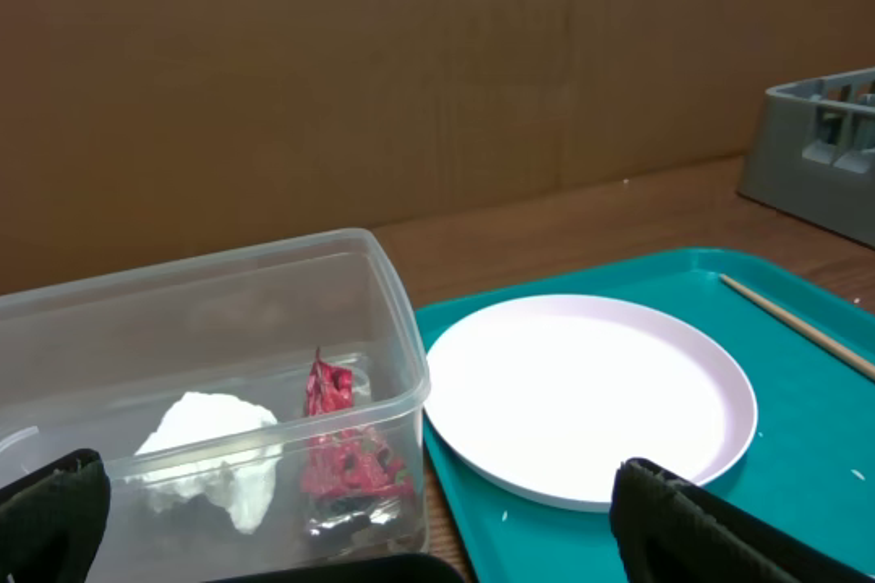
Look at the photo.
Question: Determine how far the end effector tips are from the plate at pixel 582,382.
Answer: Roughly 28.2 cm

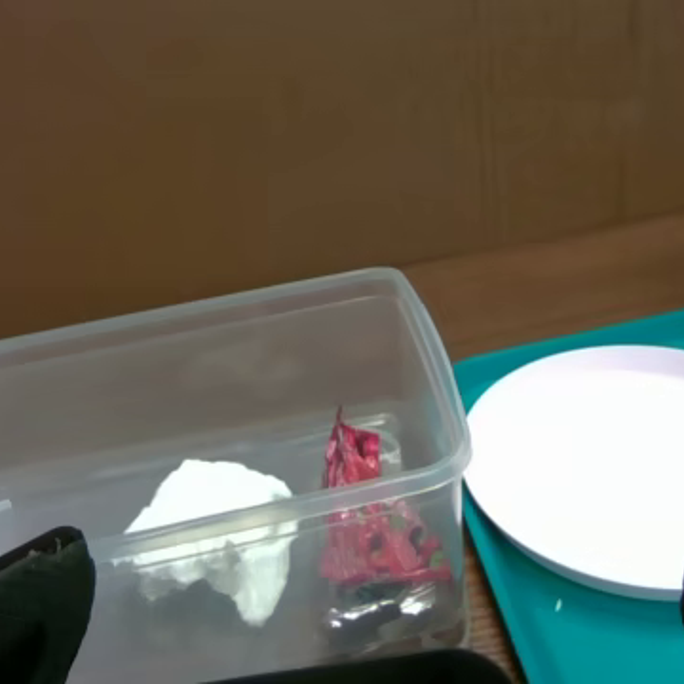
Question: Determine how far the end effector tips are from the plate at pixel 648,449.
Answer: Roughly 28.2 cm

